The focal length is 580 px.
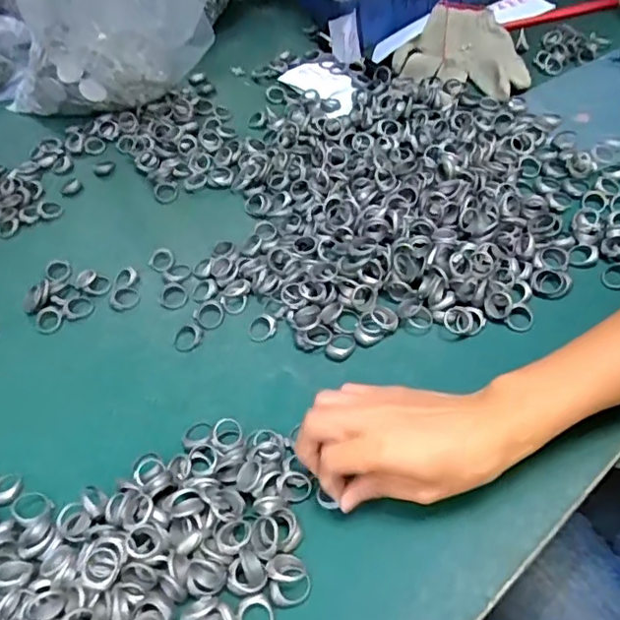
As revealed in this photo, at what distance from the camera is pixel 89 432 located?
454mm

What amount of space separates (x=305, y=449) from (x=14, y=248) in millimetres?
411

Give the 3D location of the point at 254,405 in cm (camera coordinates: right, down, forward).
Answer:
(-4.0, 7.1, 43.5)

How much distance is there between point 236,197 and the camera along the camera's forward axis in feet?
1.924

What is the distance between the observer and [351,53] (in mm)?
682

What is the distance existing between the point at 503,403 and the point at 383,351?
0.421 feet

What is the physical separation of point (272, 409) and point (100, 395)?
0.471 ft

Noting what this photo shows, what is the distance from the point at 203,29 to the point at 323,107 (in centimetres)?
14.6

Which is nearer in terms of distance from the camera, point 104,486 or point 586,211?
point 104,486

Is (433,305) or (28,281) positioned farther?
(28,281)

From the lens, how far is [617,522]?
0.491m

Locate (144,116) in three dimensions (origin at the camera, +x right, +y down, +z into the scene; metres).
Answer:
(-0.192, -0.226, 0.693)

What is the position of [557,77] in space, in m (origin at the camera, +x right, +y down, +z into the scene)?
(0.264, -0.248, 0.599)

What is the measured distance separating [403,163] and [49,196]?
379 mm

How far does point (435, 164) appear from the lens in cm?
54.0

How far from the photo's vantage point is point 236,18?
83.1 centimetres

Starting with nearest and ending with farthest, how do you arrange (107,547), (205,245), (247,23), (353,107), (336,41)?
(107,547) < (205,245) < (353,107) < (336,41) < (247,23)

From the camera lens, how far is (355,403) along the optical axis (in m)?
0.352

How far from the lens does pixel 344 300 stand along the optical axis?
46.6cm

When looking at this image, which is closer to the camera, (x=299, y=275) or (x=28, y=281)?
(x=299, y=275)

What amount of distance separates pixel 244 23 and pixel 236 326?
0.533 metres

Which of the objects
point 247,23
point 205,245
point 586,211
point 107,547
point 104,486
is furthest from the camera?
point 247,23

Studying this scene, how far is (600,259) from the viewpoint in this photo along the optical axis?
449mm
